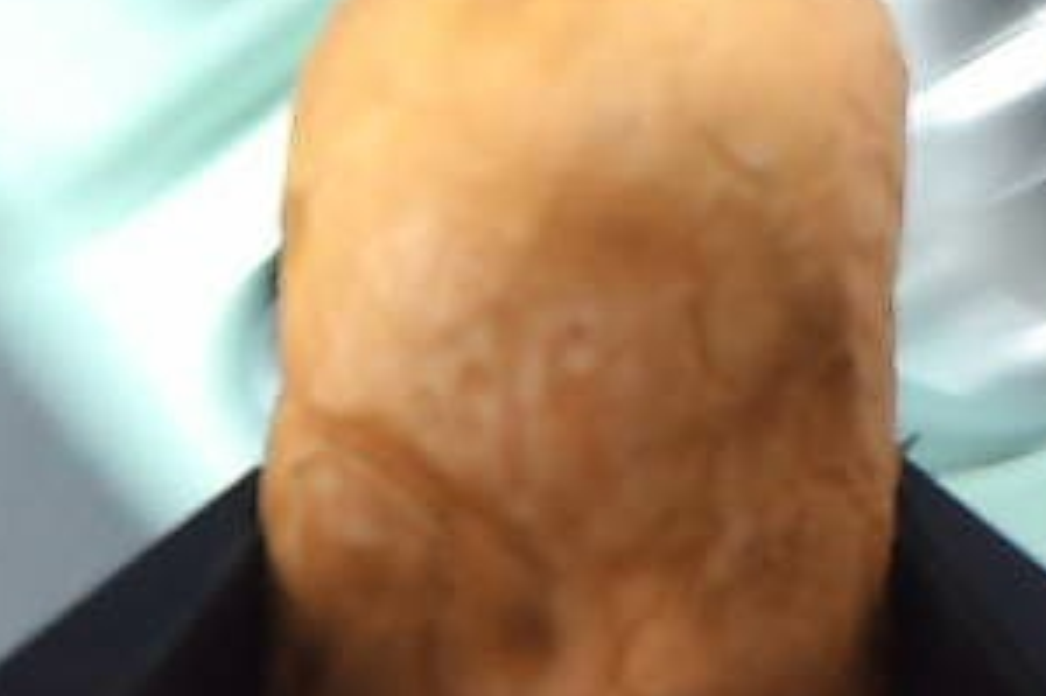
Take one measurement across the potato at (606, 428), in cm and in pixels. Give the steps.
Physical size: about 4.4 cm
Edge pixels: (275, 425), (894, 432)
Apparent size = sqrt((894 - 275)^2 + (432 - 425)^2) = 619 px
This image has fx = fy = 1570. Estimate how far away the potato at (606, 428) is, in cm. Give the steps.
Distance = focal length * physical size / apparent size = 1570 * 4.4 / 619 = 11.2 cm
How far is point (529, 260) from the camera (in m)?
0.105
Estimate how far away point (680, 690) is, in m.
0.105
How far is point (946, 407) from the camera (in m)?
0.281
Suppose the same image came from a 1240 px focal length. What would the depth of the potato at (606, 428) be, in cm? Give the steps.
Distance = focal length * physical size / apparent size = 1240 * 4.4 / 619 = 8.8 cm
